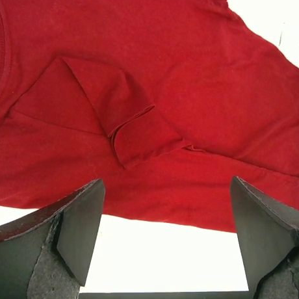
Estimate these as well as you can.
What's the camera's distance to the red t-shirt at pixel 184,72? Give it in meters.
0.372 meters.
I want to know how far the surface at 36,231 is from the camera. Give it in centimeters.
7.6 centimeters.
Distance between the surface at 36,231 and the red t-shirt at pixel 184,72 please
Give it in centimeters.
33.7 centimeters.
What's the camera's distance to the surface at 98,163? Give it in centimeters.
31.1 centimeters.
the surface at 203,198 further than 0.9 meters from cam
No.
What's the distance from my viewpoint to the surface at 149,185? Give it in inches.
13.7 inches.
